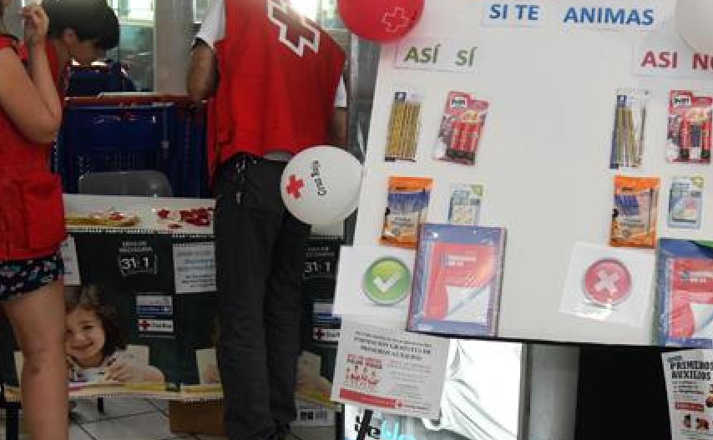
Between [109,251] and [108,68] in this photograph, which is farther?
[108,68]

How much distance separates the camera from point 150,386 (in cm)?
342

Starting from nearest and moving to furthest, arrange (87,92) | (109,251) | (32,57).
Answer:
(32,57) → (109,251) → (87,92)

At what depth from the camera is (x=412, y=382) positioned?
226 centimetres

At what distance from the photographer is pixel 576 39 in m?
2.35

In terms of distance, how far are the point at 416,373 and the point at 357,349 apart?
0.45ft

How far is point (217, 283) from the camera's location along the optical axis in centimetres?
313

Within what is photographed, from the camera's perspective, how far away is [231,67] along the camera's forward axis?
116 inches

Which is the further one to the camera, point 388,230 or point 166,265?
point 166,265

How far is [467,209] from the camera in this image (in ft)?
7.55

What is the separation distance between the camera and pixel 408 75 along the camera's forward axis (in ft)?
7.83

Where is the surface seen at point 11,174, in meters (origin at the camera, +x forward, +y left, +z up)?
(2.68, 0.88, 0.12)

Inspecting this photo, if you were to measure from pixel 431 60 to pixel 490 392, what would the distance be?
1127mm

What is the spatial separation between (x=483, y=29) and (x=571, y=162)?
0.37m

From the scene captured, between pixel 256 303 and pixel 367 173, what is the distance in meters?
0.85

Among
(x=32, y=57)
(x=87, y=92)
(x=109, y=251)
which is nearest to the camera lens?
(x=32, y=57)

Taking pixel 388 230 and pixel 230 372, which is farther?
pixel 230 372

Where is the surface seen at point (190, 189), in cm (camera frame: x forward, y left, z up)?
(414, 65, 12)

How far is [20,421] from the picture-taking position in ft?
12.1

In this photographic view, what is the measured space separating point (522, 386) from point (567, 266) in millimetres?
881

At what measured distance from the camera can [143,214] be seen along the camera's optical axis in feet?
10.9

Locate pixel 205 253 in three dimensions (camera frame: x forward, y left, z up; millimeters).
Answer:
(3309, 475, -105)

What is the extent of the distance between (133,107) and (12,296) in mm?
1382
